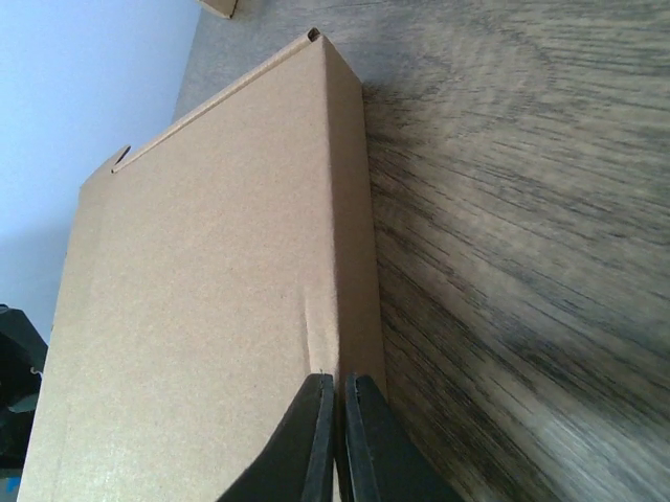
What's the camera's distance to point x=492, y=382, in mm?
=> Roughly 91 mm.
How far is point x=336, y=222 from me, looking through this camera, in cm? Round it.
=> Roughly 12 cm.
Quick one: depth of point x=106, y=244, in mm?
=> Roughly 211 mm.
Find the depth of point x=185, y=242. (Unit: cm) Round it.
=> Roughly 16 cm.
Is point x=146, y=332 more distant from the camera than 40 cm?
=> No.
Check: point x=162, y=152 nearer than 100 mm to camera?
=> No.
